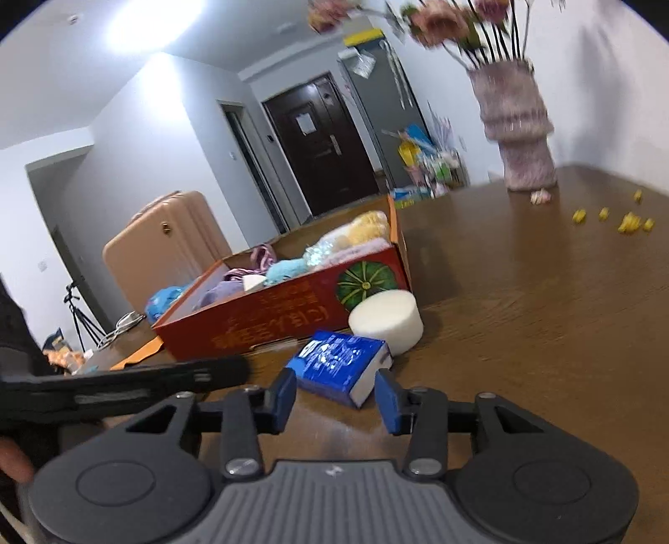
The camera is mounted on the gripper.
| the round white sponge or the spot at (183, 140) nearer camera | The round white sponge. |
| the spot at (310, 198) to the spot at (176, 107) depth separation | 2.55 m. |
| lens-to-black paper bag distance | Not in frame. |
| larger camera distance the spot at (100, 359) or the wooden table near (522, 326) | The spot at (100, 359). |
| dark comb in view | False. |
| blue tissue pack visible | True. |
